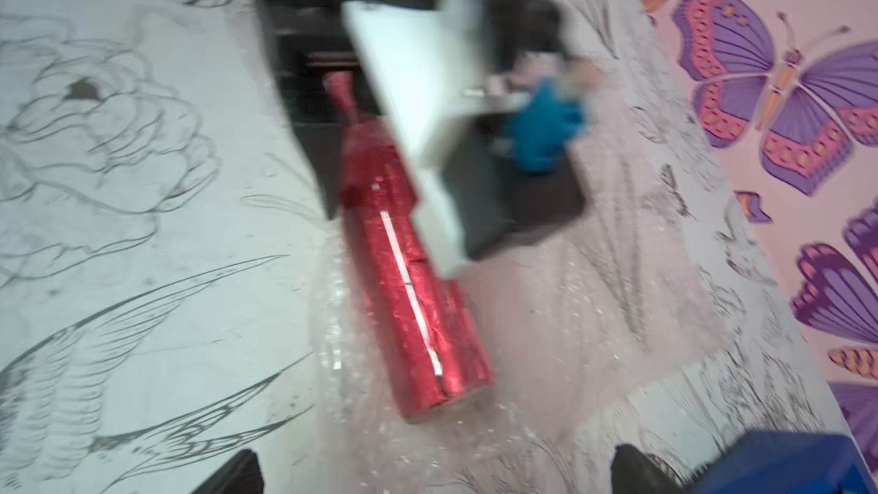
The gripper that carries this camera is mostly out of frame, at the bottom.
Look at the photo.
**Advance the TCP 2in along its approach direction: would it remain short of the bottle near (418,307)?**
Yes.

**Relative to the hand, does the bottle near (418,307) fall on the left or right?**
Left.

